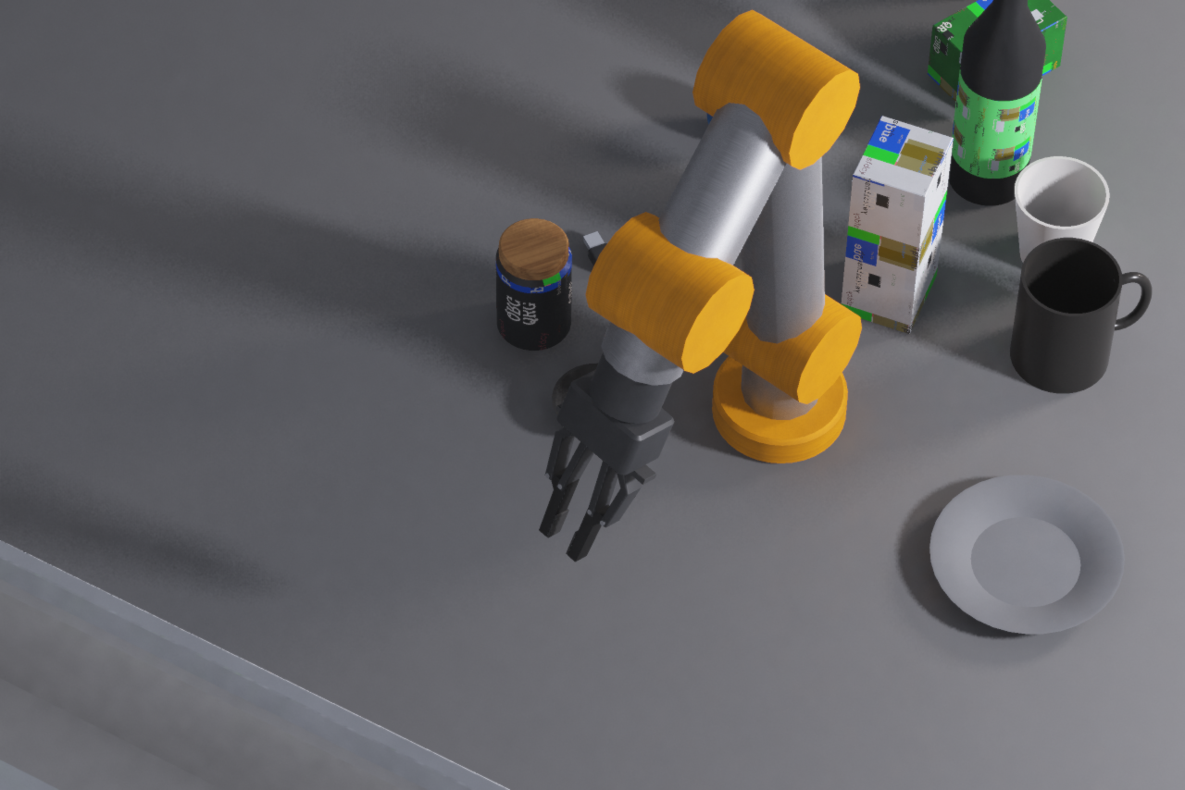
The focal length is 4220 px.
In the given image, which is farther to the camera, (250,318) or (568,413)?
(250,318)

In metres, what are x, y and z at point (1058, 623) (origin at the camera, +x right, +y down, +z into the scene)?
(0.407, 0.200, 3.682)

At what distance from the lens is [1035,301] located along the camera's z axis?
3773 millimetres

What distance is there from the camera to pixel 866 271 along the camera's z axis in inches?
151.46

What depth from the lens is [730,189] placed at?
3395 millimetres

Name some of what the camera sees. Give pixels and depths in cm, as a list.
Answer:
- mug (1069,314): 376.4 cm
- box (895,223): 377.9 cm

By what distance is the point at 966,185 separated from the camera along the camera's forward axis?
156.57 inches

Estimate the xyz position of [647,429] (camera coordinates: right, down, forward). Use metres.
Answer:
(0.045, 0.029, 3.474)

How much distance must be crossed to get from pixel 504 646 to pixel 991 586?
434mm

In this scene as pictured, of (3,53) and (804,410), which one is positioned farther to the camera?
(3,53)

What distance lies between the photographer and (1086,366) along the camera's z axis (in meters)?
3.828

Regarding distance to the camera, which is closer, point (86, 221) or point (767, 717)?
point (767, 717)

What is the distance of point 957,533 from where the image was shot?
147.42 inches

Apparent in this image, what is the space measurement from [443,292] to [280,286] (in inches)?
6.01

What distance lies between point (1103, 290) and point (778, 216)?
44.4 cm

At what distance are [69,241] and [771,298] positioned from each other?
0.718 metres

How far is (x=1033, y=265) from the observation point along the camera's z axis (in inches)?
150.55

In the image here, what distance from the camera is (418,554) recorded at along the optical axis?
12.265ft
